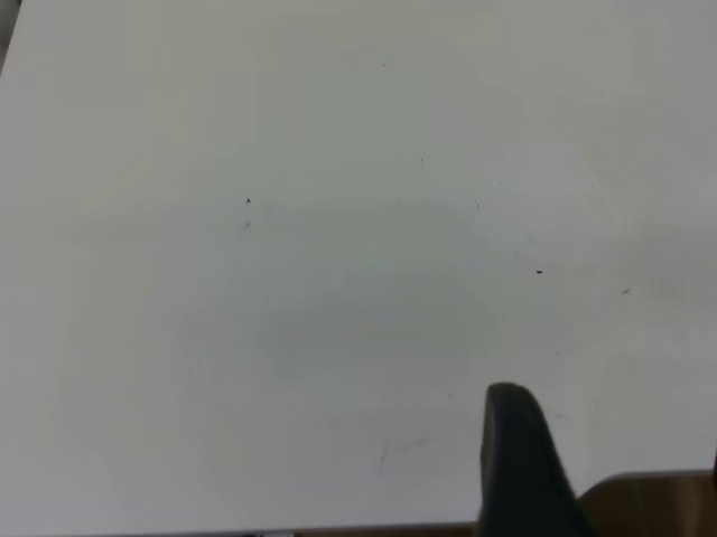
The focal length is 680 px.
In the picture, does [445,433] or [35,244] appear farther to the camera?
[35,244]

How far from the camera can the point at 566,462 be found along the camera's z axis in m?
0.41

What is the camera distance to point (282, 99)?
539 millimetres

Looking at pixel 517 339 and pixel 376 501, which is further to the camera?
pixel 517 339

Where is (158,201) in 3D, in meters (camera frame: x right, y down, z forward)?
(-0.151, -0.054, 0.500)

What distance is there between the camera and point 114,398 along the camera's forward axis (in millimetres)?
437

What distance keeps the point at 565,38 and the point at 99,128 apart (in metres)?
0.38

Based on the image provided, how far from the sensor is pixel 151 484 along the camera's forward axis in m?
0.41

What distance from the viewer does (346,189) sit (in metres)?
0.50

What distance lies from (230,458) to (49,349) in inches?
5.63

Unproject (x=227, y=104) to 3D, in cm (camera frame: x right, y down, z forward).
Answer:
(-10.8, -13.5, 53.8)

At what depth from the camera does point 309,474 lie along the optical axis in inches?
16.25

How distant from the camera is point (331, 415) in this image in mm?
428

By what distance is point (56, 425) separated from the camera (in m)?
0.43

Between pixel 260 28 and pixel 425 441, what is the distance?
1.198 feet

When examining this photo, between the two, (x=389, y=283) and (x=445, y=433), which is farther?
(x=389, y=283)

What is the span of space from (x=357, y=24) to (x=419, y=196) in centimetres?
17.6

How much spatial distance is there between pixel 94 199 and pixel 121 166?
0.03m

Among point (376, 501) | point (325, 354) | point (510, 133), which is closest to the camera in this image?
point (376, 501)

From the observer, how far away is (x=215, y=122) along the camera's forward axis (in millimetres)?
531

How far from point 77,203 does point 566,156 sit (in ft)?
1.18

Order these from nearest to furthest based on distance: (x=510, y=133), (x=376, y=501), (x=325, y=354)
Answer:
(x=376, y=501) → (x=325, y=354) → (x=510, y=133)

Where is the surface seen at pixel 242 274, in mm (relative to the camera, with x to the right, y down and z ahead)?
(-85, -1, 473)
